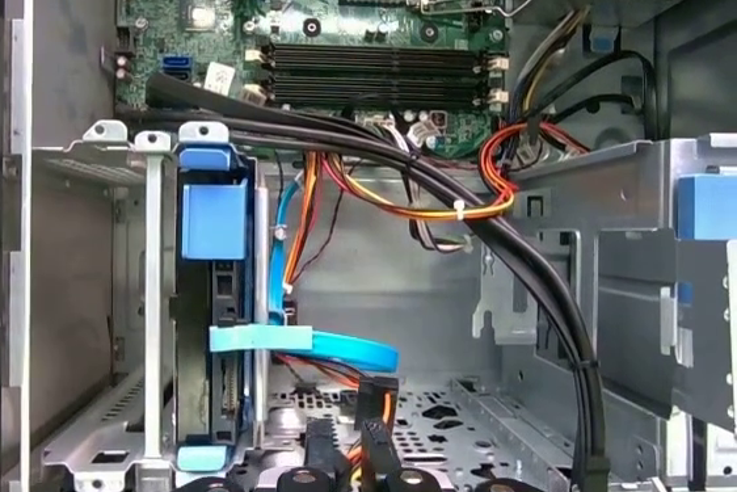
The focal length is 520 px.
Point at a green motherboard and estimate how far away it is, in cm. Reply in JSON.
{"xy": [321, 1], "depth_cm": 32.5}
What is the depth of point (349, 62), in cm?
31.9
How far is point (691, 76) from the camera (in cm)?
31.6
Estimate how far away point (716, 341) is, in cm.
16.5
